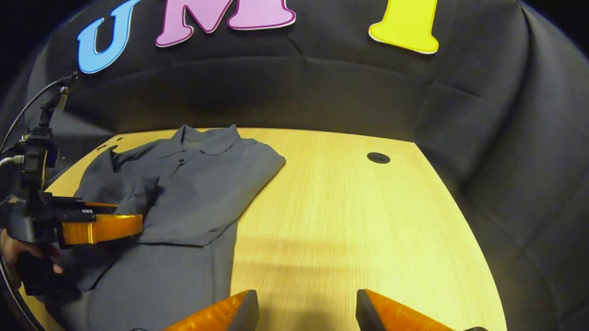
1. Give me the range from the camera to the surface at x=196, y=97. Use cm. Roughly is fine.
57 centimetres
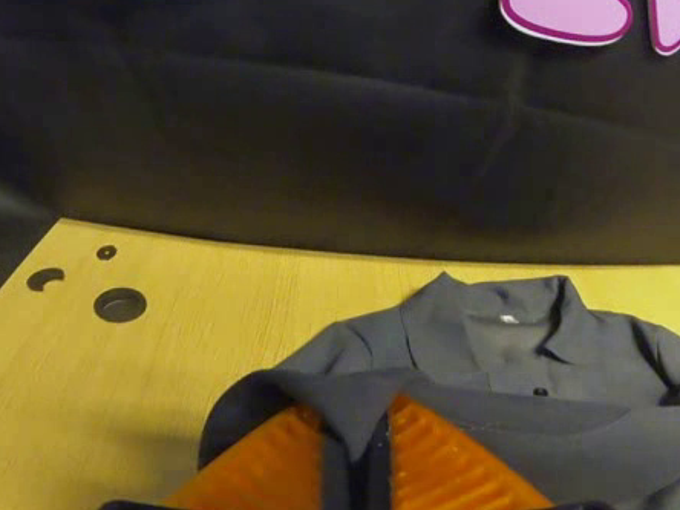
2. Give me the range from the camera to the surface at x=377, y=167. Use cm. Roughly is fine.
44 centimetres
